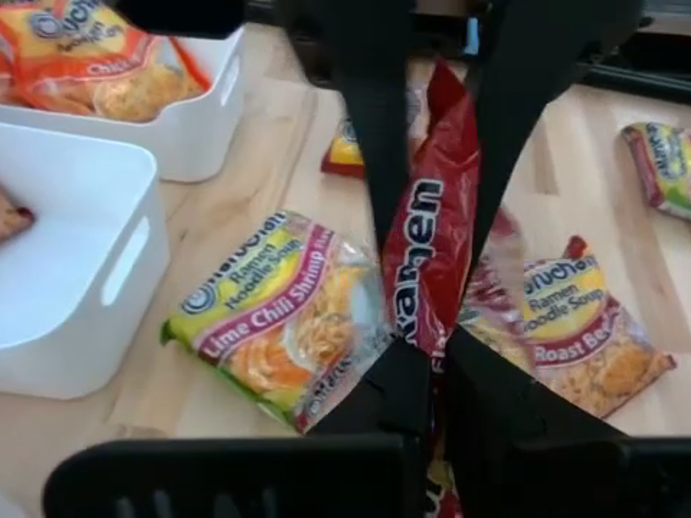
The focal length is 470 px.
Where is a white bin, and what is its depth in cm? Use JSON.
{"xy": [32, 268], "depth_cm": 30.6}
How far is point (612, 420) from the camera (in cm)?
30.6
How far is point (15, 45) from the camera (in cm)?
32.0
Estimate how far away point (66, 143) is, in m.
0.281
